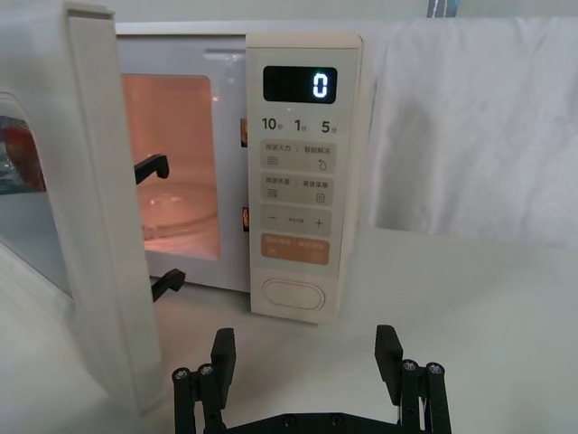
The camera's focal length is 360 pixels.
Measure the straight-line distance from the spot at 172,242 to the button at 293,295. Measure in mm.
159
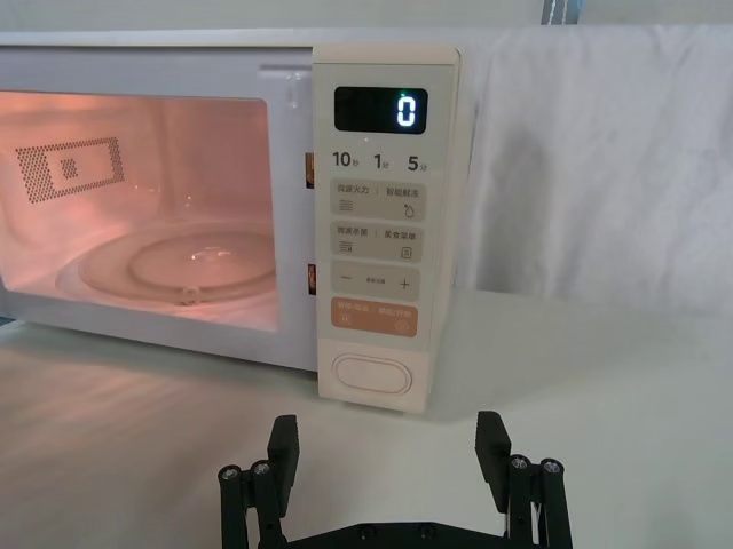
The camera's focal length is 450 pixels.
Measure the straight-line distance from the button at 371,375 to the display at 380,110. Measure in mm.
177
